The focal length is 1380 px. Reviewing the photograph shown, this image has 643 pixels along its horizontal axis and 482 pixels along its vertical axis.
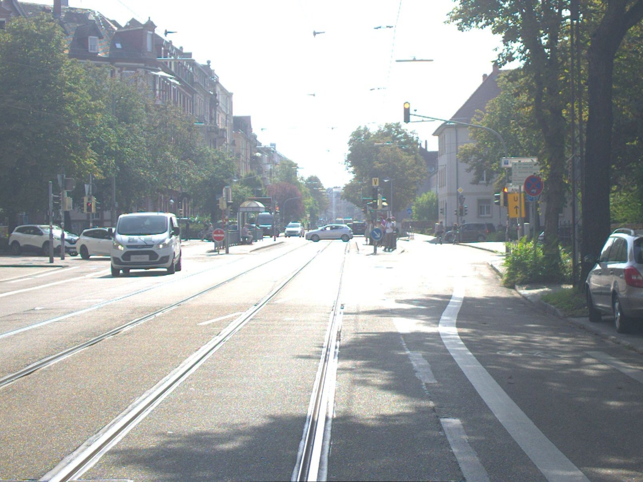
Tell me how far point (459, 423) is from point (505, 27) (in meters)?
29.6

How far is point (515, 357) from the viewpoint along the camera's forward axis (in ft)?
52.6

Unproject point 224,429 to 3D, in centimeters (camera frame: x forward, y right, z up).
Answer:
(999, -70, -136)

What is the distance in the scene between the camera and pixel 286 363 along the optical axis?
48.7 ft

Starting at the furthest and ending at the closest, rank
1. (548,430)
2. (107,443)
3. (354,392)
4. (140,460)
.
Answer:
(354,392)
(548,430)
(107,443)
(140,460)

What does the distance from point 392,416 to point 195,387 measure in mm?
2660

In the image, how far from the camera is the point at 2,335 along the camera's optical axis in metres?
18.8

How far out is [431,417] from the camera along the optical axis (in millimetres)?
10838

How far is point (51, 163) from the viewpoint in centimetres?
7741

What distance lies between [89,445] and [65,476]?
96cm

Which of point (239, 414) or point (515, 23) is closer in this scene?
point (239, 414)

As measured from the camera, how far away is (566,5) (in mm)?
32437

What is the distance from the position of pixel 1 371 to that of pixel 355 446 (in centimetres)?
609

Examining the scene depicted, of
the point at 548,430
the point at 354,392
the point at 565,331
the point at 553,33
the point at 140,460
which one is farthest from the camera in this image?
the point at 553,33

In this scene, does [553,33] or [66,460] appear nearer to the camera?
[66,460]

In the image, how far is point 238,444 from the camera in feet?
31.1

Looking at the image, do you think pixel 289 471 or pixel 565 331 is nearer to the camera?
pixel 289 471

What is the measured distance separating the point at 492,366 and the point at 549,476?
6.46 metres

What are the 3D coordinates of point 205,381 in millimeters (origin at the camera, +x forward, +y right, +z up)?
(13252, -1115, -1340)

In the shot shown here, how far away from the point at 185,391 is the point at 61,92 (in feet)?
224

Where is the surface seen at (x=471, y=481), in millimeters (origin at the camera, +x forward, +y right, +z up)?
(8126, 887, -1413)

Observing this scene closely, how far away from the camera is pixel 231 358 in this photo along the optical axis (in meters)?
15.6

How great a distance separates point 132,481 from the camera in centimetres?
809
